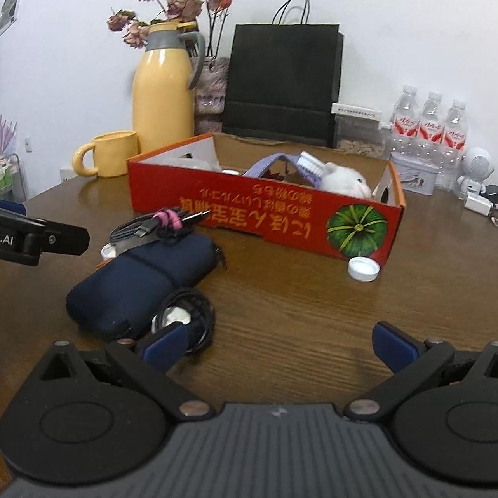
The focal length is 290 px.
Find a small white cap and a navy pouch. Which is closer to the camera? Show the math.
Small white cap: at (362, 269), depth ≈ 26.8 cm
Navy pouch: at (118, 300), depth ≈ 17.8 cm
Comparison: 17.8 < 26.8
Answer: navy pouch
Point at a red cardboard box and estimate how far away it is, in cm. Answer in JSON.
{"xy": [291, 215], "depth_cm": 28.5}
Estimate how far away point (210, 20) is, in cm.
47.0
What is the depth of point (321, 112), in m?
0.551
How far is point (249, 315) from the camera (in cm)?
21.9
